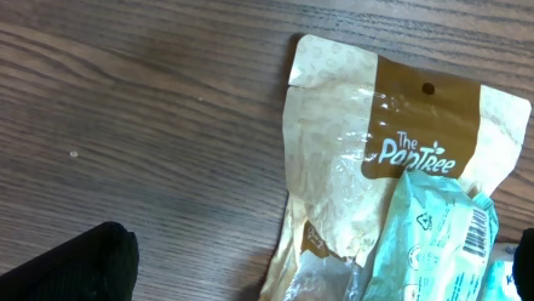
The cream-and-brown snack bag seen at <384, 118> lies ahead of the gripper tips, along the gripper axis, by 0.107 m.
Measured against the claw, the teal packet seen at <440, 231> lies right.
Looking down the gripper's axis, the fingertips are behind the teal packet seen at <440, 231> by 0.082 m.
The lateral offset of the cream-and-brown snack bag seen at <384, 118> from the gripper fingertips is 0.032 m to the right.
